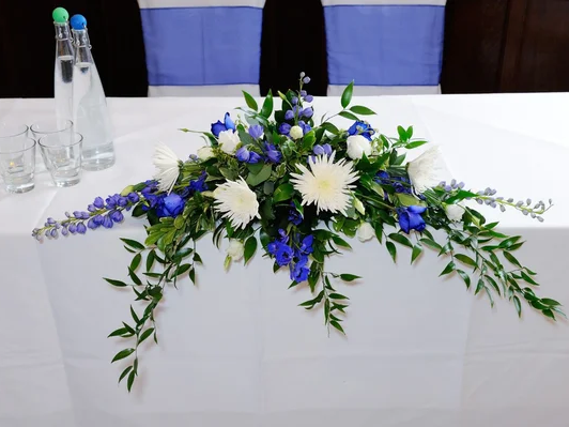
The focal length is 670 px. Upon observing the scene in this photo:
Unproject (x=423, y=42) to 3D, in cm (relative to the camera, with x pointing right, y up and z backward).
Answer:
(42, 51, -202)

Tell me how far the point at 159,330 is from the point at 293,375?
22 cm

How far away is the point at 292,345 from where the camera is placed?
1.02 meters

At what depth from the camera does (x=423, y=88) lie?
2.06 m

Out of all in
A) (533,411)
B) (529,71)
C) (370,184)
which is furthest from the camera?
(529,71)

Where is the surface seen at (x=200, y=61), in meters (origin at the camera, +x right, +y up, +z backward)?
(-0.25, 0.45, -2.01)

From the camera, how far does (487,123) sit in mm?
1353

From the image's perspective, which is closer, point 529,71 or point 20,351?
point 20,351

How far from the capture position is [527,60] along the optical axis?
2.49 m

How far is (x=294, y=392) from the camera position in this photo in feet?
3.47

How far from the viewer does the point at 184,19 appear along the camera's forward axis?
1.96m

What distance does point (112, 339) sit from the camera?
3.29 ft

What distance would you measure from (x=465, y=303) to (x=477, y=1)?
1.80 metres

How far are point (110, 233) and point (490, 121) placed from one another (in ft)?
2.67

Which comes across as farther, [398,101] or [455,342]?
[398,101]

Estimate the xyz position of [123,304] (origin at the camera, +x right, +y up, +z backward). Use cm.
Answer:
(-23, -13, -98)

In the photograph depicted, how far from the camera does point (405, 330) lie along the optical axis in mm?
1015

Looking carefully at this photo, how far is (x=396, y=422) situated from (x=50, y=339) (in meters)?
0.55

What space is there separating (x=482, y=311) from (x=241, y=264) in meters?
0.37

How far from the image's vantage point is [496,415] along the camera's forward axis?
1086 mm

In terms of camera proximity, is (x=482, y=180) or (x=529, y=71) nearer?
(x=482, y=180)

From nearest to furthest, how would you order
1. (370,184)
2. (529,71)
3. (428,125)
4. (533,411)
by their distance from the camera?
(370,184) → (533,411) → (428,125) → (529,71)

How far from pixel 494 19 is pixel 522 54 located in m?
0.16
